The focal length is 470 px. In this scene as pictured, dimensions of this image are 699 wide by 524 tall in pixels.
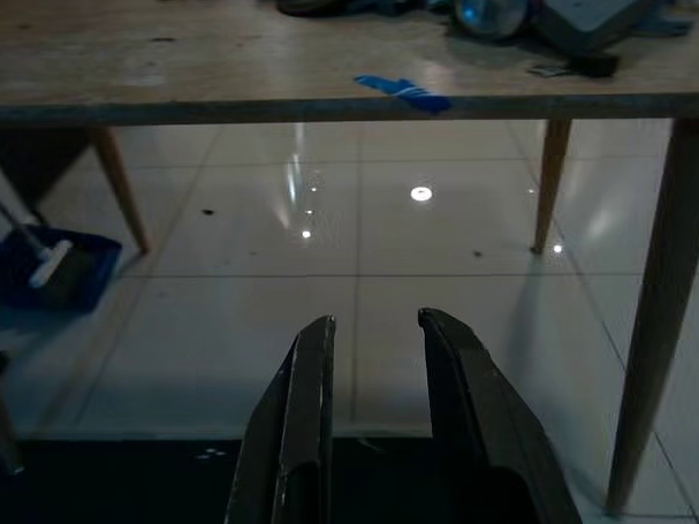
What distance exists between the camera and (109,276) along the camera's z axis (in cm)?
126.3

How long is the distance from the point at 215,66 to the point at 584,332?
971mm

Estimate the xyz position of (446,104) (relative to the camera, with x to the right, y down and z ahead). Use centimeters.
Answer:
(6.5, -10.7, 31.8)

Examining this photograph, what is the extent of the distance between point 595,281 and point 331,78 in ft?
3.400

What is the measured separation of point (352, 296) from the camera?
3.836ft

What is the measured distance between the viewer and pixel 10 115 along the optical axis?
0.358 meters

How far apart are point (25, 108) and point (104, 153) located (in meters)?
0.734

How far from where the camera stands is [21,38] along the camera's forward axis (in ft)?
1.610

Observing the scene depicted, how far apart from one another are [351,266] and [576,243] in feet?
1.973

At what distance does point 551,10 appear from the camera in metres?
0.345

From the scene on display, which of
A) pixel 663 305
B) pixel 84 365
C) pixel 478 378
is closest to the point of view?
pixel 478 378

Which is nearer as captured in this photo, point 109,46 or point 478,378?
point 478,378

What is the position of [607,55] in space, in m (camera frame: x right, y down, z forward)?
(0.174, -0.139, 0.319)

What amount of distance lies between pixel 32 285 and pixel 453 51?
1.120m

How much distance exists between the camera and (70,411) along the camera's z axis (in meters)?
0.972

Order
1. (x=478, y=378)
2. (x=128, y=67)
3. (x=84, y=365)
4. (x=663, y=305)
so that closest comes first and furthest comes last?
(x=478, y=378), (x=128, y=67), (x=663, y=305), (x=84, y=365)

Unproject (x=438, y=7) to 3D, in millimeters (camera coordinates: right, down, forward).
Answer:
(86, -245, 453)

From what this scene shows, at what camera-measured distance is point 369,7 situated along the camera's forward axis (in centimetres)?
46.9

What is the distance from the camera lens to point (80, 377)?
1035 mm

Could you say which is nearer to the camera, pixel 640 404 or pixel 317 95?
pixel 317 95

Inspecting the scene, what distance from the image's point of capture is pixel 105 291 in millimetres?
1224

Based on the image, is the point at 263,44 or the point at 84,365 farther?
the point at 84,365

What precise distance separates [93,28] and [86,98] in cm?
21.0
